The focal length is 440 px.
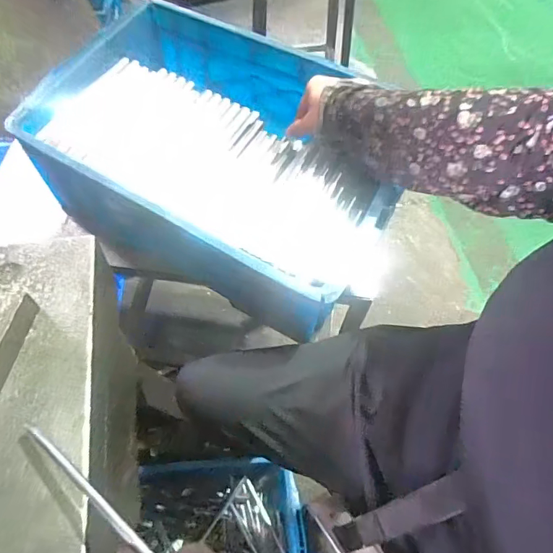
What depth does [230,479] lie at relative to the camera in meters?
0.969

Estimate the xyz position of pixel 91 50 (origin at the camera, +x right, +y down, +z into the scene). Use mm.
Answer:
(-252, -306, 597)

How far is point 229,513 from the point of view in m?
0.934

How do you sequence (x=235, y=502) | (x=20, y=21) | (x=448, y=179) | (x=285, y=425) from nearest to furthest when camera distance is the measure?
(x=448, y=179) → (x=285, y=425) → (x=235, y=502) → (x=20, y=21)

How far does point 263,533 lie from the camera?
0.914m

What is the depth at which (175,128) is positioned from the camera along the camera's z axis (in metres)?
0.633

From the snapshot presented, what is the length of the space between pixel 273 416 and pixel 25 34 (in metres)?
1.282

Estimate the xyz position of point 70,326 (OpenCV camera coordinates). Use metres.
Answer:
(-0.182, 0.044, 0.375)

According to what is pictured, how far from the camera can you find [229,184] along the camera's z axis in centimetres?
61.9

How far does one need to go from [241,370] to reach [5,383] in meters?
0.249

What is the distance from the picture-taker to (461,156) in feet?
1.354

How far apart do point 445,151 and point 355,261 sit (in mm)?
217

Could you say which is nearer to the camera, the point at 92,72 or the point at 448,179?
the point at 448,179

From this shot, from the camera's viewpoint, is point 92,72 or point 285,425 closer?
point 285,425

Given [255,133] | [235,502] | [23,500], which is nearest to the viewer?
[23,500]

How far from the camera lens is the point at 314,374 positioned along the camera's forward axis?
1.567ft

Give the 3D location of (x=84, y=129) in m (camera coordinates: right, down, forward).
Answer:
(-0.301, -0.229, 0.681)

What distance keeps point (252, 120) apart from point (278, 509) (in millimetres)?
806

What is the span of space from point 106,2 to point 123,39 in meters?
0.884

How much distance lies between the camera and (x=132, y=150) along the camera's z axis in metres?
0.674

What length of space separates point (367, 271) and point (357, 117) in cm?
21.8

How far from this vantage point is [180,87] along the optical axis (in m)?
0.608

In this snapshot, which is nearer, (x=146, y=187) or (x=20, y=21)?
(x=146, y=187)
